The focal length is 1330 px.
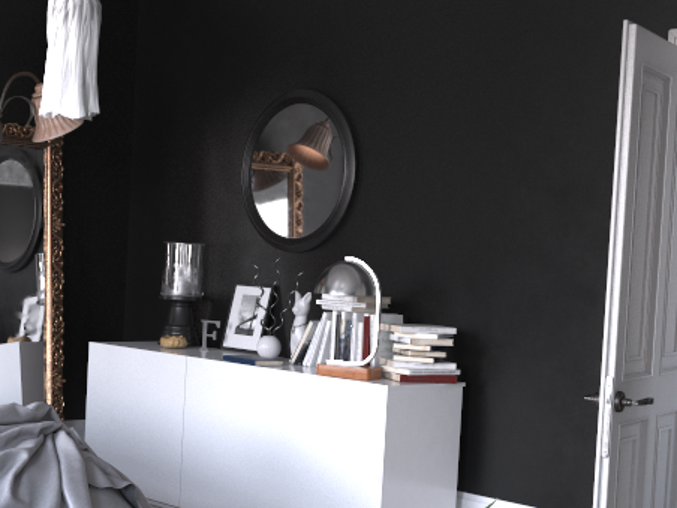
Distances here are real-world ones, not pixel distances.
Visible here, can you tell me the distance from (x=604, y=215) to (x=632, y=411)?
1294mm

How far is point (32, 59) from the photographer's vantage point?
814cm

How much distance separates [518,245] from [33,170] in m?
3.21

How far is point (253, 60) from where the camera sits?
7.92 meters

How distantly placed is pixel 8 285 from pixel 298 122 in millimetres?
2039

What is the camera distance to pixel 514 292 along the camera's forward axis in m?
6.55

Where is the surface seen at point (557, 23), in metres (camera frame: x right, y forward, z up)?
(1.02, 6.44, 1.08)

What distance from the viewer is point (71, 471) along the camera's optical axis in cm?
514

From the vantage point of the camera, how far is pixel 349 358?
6838 millimetres

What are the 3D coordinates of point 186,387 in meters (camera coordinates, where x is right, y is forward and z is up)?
(-0.83, 7.22, -0.73)

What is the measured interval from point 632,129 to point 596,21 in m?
1.44

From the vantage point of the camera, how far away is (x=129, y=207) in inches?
343

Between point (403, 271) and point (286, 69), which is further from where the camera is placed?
point (286, 69)

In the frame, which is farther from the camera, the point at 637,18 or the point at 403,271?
the point at 403,271

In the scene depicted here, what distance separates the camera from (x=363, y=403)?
20.7 ft

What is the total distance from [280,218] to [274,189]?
175 mm

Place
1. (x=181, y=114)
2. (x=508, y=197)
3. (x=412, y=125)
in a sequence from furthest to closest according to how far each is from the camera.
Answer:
1. (x=181, y=114)
2. (x=412, y=125)
3. (x=508, y=197)

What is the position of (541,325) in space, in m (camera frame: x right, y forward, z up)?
(0.96, 6.43, -0.34)

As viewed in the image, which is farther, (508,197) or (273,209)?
(273,209)

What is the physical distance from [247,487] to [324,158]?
74.1 inches

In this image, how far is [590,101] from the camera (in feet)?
20.7

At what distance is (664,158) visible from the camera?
537 cm

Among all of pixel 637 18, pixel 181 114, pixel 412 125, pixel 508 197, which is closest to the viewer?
pixel 637 18
